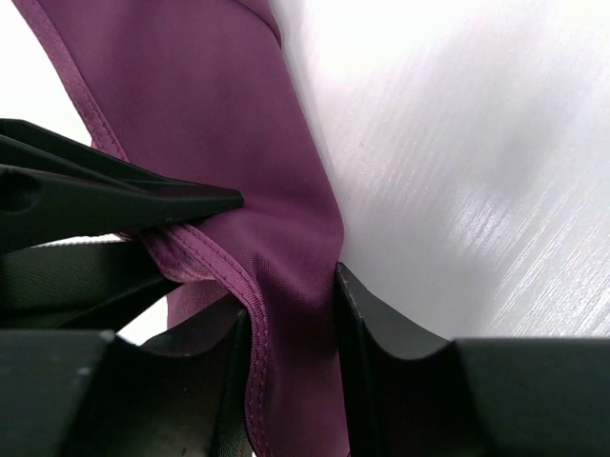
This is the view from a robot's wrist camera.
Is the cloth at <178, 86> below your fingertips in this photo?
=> No.
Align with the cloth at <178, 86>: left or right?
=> Left.
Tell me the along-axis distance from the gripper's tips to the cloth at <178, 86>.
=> 5.5 cm.
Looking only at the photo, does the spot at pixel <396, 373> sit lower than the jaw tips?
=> Yes.
